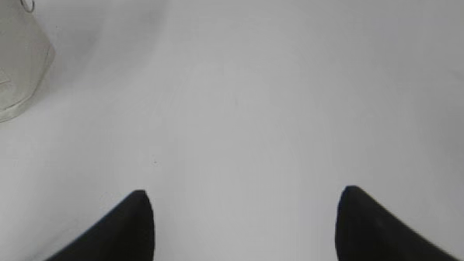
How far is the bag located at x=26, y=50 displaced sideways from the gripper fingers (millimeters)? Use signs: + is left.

210

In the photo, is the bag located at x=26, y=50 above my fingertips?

yes

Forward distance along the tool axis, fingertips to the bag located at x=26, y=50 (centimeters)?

28.5

